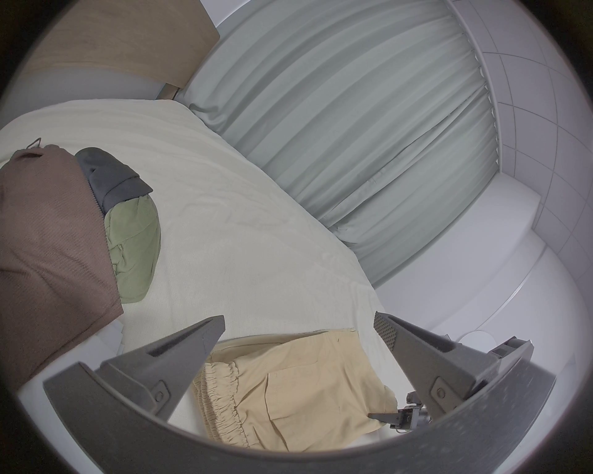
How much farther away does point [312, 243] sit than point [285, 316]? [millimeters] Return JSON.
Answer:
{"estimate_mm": 472}
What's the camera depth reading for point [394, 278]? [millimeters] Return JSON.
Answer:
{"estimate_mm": 1888}
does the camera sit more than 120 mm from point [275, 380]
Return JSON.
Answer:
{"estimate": true}
